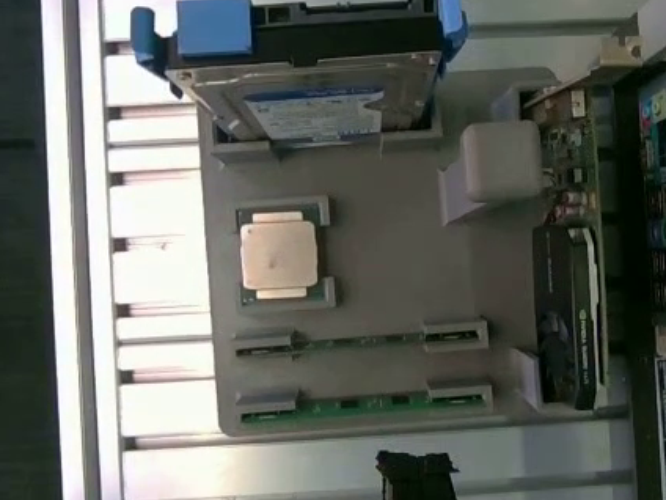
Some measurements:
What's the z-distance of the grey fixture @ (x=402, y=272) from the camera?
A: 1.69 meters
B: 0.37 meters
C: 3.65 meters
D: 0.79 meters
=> B
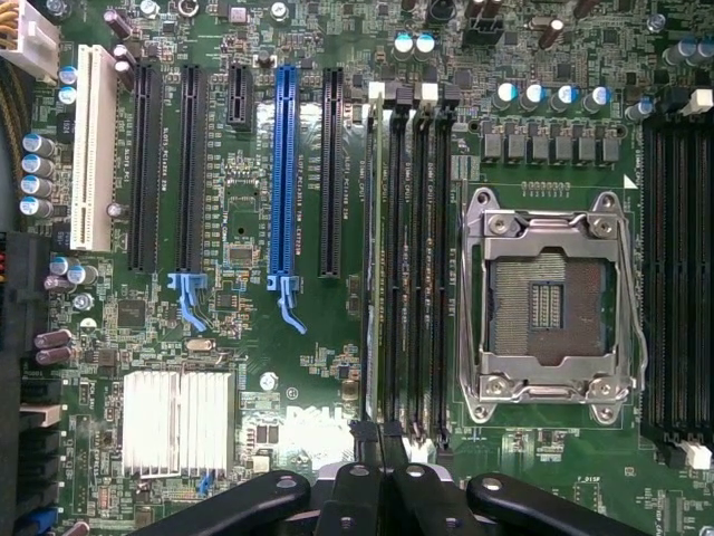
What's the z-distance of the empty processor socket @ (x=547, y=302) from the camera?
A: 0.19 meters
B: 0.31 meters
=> A
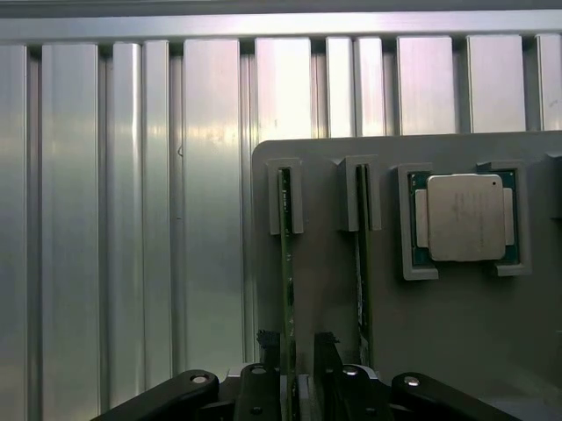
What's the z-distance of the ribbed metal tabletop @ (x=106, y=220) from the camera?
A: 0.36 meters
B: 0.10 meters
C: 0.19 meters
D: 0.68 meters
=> C
